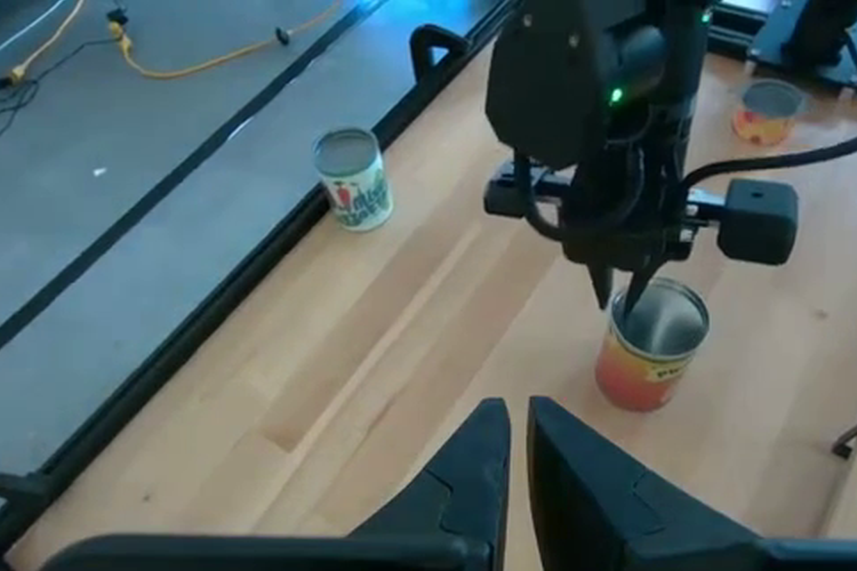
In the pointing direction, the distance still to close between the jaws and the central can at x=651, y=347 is 0.273 m.
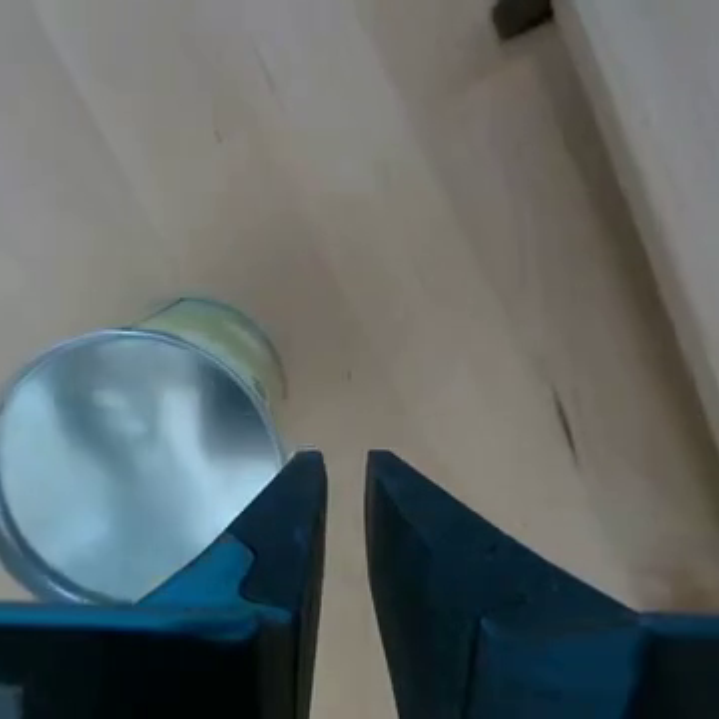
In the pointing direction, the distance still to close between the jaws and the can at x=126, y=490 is 0.042 m.
